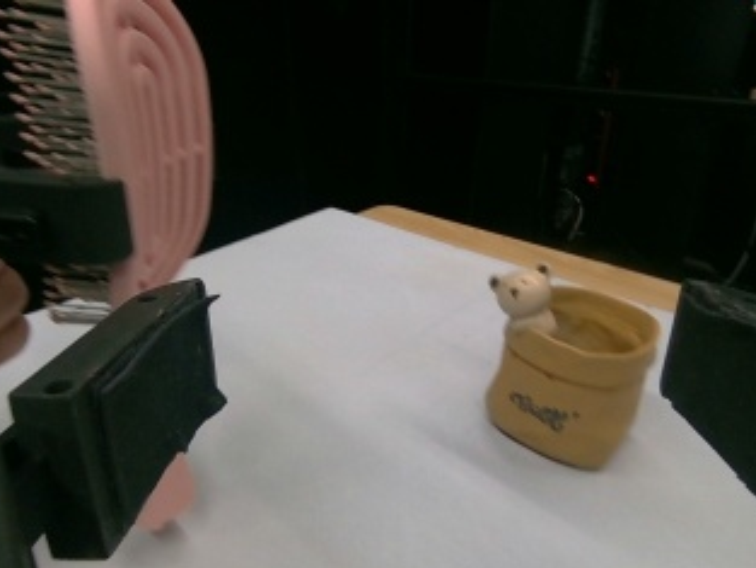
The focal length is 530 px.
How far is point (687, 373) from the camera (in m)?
0.09
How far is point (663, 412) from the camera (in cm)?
32.3
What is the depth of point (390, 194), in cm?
160.7
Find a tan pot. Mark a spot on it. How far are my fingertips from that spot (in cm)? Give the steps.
Where the fingertips would meet: pixel (436, 320), depth ~ 11.2 cm
Tan pot: pixel (573, 387), depth ~ 26.3 cm
Ahead = object depth - fingertip depth = 26.3 - 11.2 = 15.1 cm
Right of the fingertips ~ 8.1 cm
Down from the fingertips ~ 4.3 cm
Distance = sqrt(ahead**2 + right**2 + down**2) = sqrt(15.1**2 + 8.1**2 + 4.3**2) = 17.7 cm
